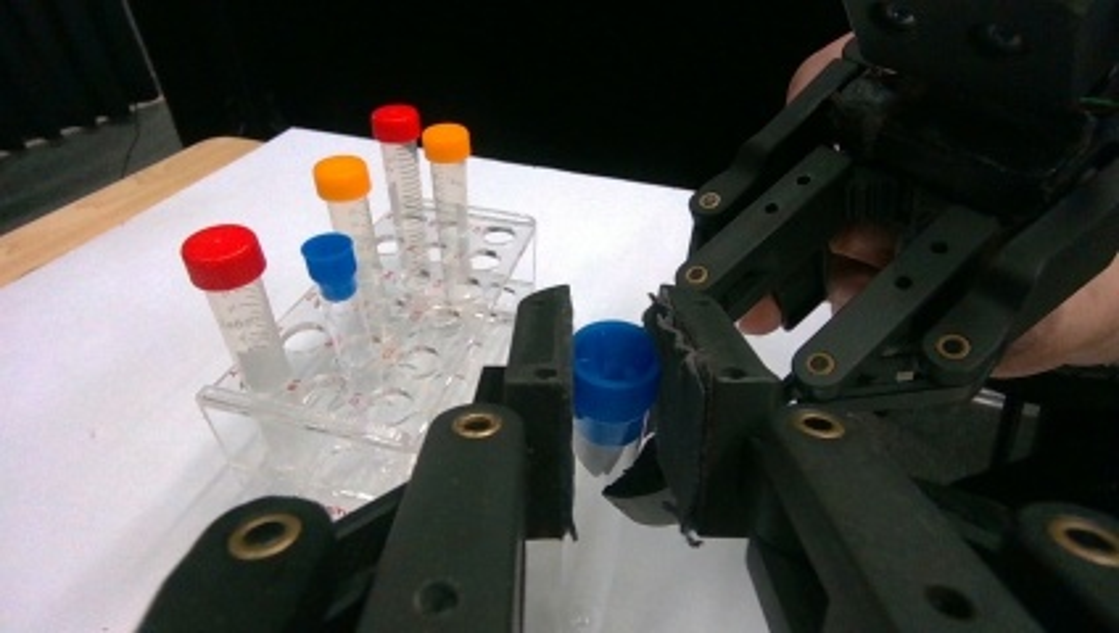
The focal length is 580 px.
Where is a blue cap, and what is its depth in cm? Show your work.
Location: (613, 370)
Opposite edges: (616, 323), (616, 444)
Size in pixels = 444 - 323 = 121 px
Real size: about 2.4 cm
Distance = focal length * real size / size in pixels = 580 * 2.4 / 121 = 11.5 cm
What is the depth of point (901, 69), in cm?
12.8
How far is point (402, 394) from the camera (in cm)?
20.6
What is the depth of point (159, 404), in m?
0.28
